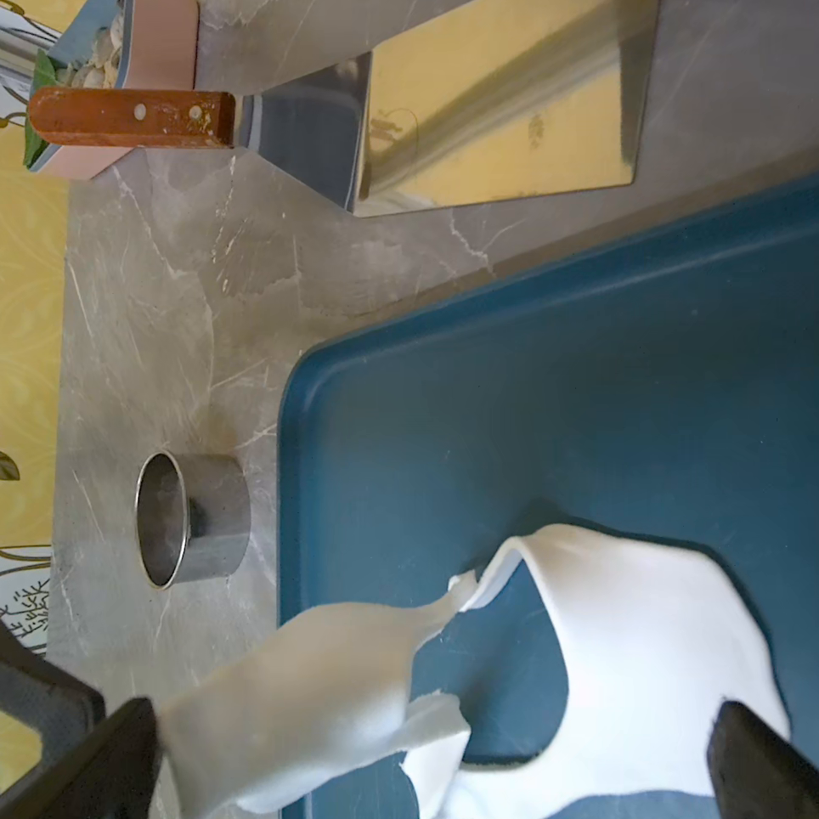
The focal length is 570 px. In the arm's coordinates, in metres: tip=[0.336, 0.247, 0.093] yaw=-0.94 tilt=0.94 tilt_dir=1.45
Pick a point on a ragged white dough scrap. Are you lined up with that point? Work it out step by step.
Ragged white dough scrap: pixel (663, 646)
Spot straight below the gripper: (626, 647)
Gap right in the image ~ 0.009 m
Gap up in the image ~ 0.001 m
Image right, in the arm's axes = (cos(yaw), sin(yaw)) = (cos(-0.94), sin(-0.94)) = (0.590, -0.808)
Image up, in the arm's axes = (-sin(yaw), cos(yaw)) = (0.808, 0.590)
Move = gap right * image right + gap up * image up = 0.009 * (0.590, -0.808) + 0.001 * (0.808, 0.590) = (0.006, -0.007) m
Target = tip + move = (0.336, 0.247) + (0.006, -0.007) = (0.342, 0.240) m
Distance to move = sqrt(0.006**2 + (-0.007)**2) = 0.009 m
Lined up (within 0.02 m)? 0.009 < 0.02, so yes
